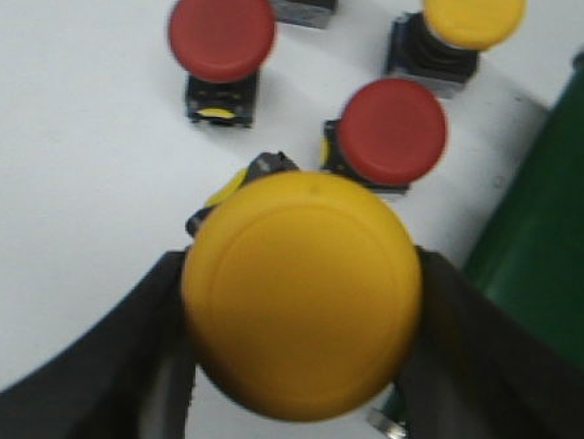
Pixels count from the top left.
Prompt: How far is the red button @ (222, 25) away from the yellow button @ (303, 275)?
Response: 13.7 cm

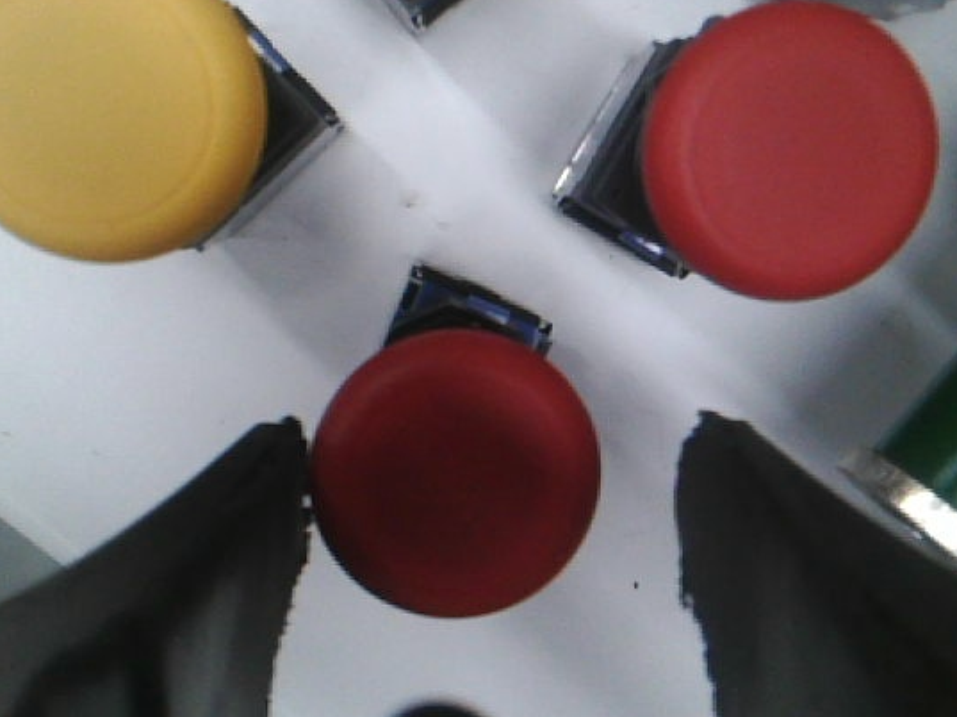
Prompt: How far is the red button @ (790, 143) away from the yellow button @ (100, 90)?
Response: 8.4 cm

